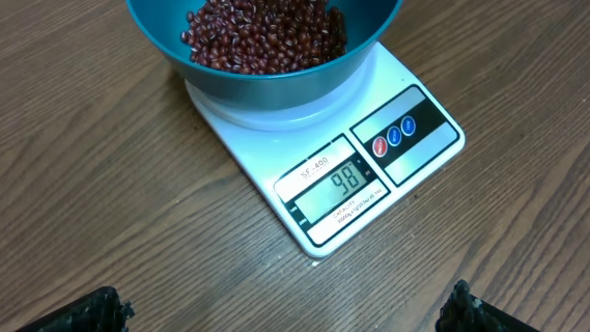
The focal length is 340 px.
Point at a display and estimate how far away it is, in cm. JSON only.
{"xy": [341, 183], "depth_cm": 23.9}
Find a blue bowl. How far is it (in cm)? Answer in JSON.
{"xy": [281, 91], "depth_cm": 18.8}
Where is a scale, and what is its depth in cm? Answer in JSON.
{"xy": [360, 143], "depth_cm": 24.7}
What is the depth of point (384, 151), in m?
0.247
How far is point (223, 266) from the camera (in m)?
0.238
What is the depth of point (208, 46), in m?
0.238
